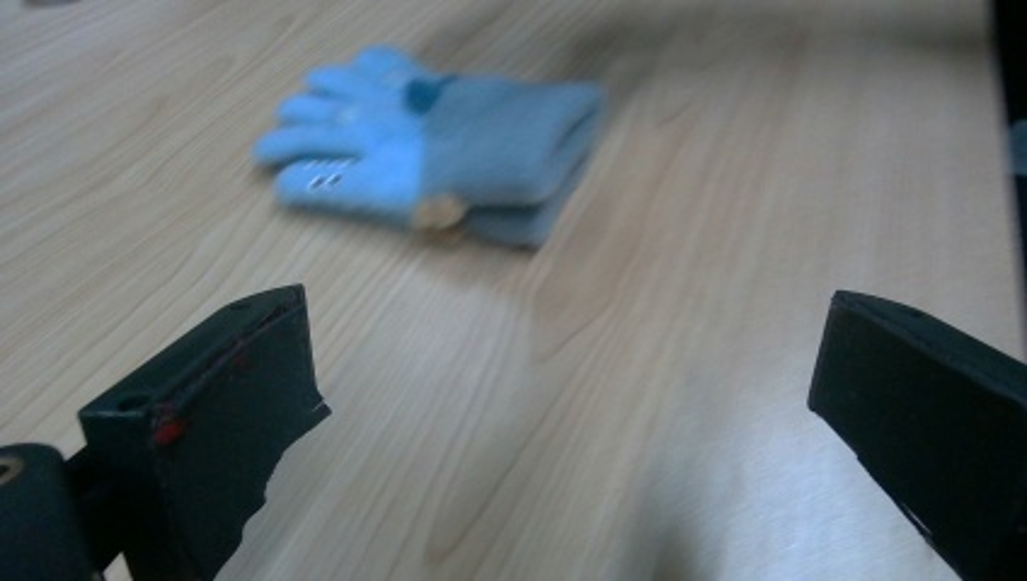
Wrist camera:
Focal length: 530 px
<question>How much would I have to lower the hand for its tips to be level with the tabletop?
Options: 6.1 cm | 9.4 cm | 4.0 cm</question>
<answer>4.0 cm</answer>
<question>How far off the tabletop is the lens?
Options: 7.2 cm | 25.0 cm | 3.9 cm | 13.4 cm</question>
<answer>13.4 cm</answer>
